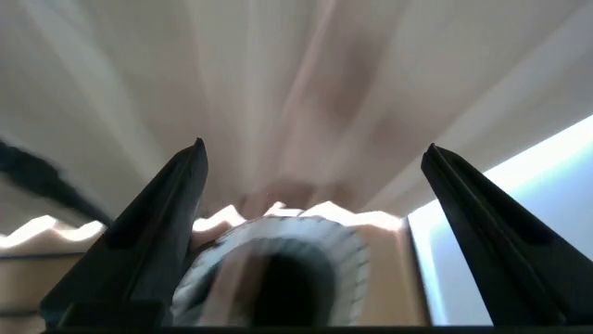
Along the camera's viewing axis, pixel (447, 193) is 7 in out.
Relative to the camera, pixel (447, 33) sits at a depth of 15 in.
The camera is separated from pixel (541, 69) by 18 in.
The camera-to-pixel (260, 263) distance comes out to 36 in.
